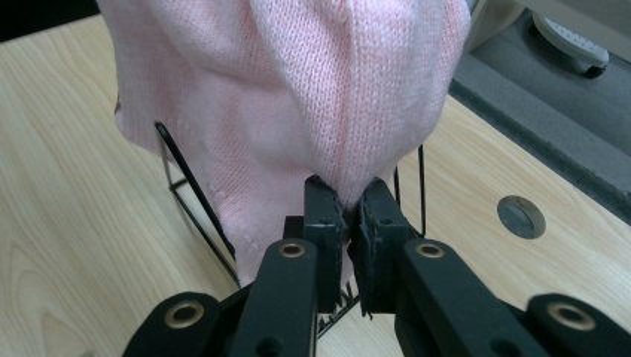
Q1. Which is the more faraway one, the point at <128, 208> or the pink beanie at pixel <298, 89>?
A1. The point at <128, 208>.

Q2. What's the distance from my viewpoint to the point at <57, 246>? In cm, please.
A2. 27.4 cm.

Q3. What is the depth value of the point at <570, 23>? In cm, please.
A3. 103.4 cm.

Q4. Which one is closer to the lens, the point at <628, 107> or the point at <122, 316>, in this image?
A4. The point at <122, 316>.

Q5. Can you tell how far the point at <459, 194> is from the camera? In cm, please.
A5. 33.8 cm.

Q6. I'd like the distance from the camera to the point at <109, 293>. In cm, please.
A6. 25.8 cm.

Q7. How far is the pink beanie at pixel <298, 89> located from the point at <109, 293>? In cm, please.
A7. 26.2 cm.

